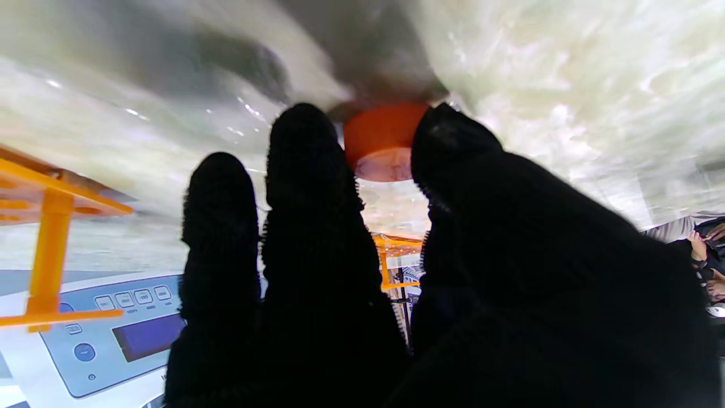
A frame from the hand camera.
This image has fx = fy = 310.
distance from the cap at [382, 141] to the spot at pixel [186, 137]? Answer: 6.4 cm
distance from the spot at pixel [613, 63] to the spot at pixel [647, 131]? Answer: 6.9 cm
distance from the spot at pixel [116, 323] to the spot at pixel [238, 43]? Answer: 64.9 cm
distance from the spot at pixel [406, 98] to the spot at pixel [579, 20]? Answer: 4.3 cm
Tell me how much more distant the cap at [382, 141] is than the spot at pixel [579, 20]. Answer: 2.5 cm
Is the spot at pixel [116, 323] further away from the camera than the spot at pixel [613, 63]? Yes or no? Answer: Yes
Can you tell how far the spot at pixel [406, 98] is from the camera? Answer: 9.1 cm
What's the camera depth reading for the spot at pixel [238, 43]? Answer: 6.6 cm
